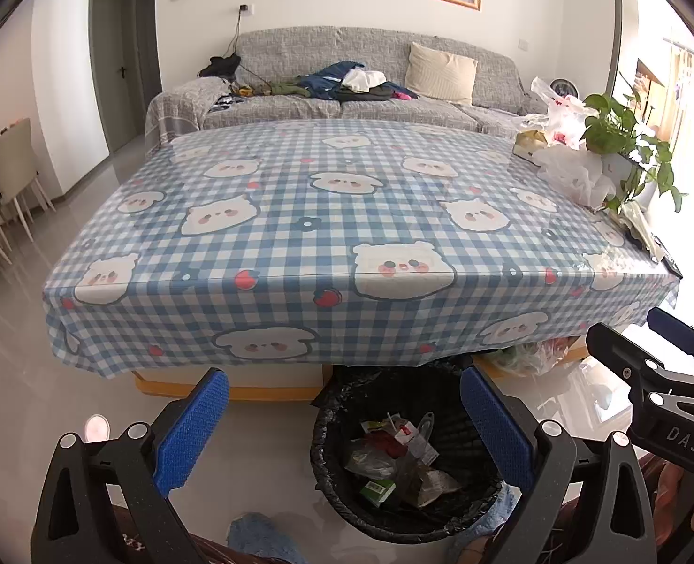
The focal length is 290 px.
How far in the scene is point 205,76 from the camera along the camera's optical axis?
1.292 meters

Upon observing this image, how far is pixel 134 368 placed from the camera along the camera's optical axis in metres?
0.333

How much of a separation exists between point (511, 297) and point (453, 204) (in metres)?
0.151

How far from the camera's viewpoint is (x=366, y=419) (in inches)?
18.88

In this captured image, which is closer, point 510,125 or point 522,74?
point 510,125

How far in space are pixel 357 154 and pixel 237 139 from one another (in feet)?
0.974

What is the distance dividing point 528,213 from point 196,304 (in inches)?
18.56

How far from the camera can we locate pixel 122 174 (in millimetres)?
2128

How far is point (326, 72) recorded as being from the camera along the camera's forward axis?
1.211 meters

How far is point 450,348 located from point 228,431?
1.696ft

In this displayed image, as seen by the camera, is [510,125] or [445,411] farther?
[510,125]

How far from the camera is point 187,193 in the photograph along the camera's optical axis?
0.380m

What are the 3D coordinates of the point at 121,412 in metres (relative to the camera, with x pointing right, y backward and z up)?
(-0.603, -0.535, -0.343)

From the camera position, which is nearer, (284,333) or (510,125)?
(284,333)

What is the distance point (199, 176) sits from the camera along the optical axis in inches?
16.71

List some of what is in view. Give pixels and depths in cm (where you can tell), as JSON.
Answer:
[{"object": "pale glossy floor", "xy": [41, 430]}, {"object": "cream cushion", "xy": [440, 77], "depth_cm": 133.1}, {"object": "potted plant", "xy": [627, 124]}, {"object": "grey sofa", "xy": [370, 54], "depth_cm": 134.7}, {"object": "desk", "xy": [346, 208], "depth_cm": 34.6}, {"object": "round bin", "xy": [341, 500], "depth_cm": 28.4}]

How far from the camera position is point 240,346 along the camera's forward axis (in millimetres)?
322

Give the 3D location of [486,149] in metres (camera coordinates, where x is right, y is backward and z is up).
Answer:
(0.342, -0.597, 0.327)
